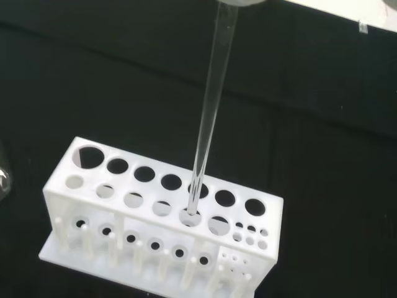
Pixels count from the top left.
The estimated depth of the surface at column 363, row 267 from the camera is 463 millimeters.
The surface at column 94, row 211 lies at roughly 438 millimeters from the camera.
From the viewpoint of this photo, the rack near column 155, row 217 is 353 millimeters away.
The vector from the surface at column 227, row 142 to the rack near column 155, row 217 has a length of 225 millimeters.
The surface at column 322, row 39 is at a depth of 772 millimeters.
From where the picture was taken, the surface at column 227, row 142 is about 551 millimeters away.
